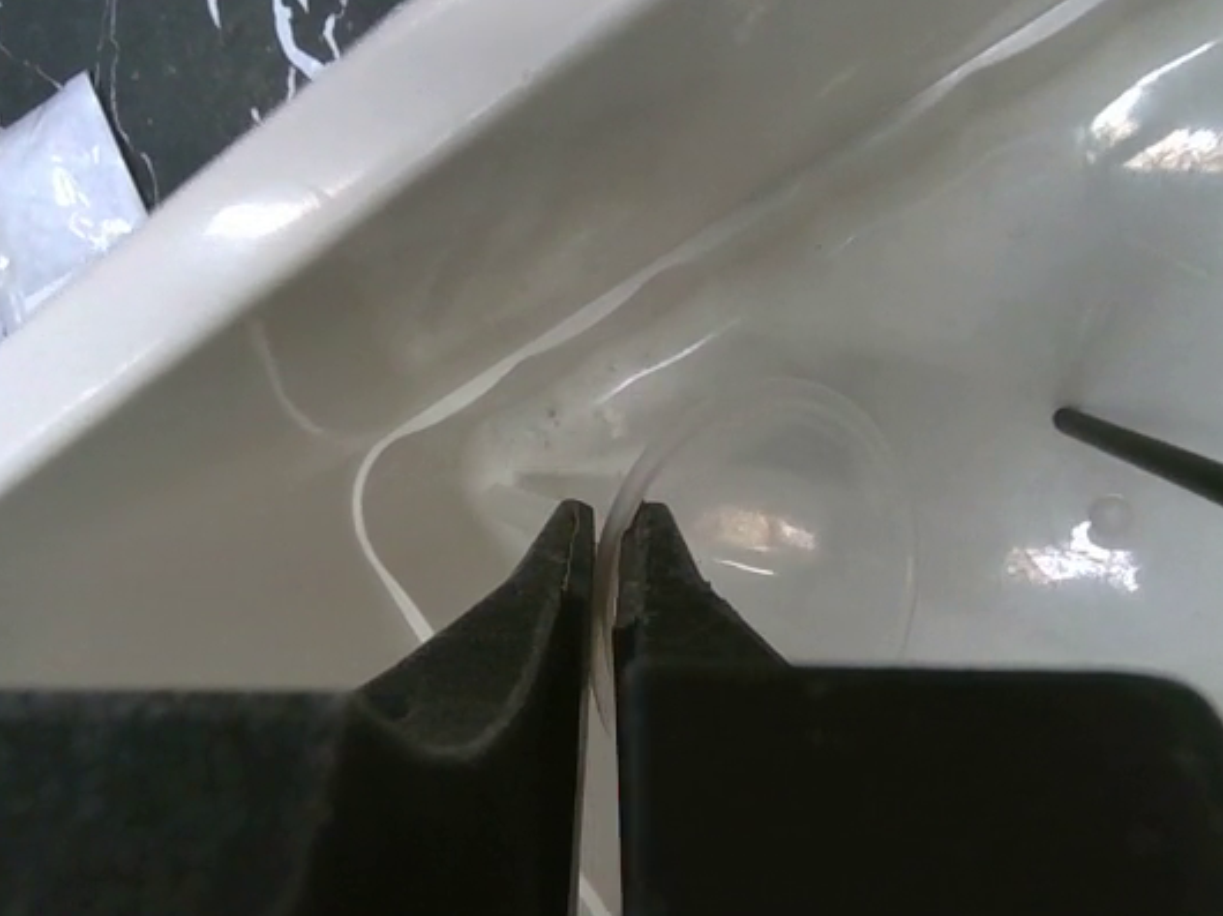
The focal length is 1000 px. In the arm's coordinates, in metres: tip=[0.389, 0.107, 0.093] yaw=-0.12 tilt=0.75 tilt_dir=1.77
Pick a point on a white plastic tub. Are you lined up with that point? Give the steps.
White plastic tub: pixel (977, 118)
Going straight down, the gripper lands at: (719, 428)
Gap right in the picture ≈ 0.051 m
Gap up in the picture ≈ 0.065 m
Picture right, in the arm's axes = (cos(yaw), sin(yaw)) = (cos(-0.12), sin(-0.12)) = (0.993, -0.120)
Picture up, in the arm's axes = (-sin(yaw), cos(yaw)) = (0.120, 0.993)
Move = gap right × picture right + gap up × picture up = 0.051 × (0.993, -0.120) + 0.065 × (0.120, 0.993) = (0.058, 0.058) m
Goal = tip + move = (0.389, 0.107) + (0.058, 0.058) = (0.447, 0.165) m
Distance to move = √(0.058² + 0.058²) = 0.082 m
Lined up (within 0.02 m)? 0.082 ≥ 0.02, so no
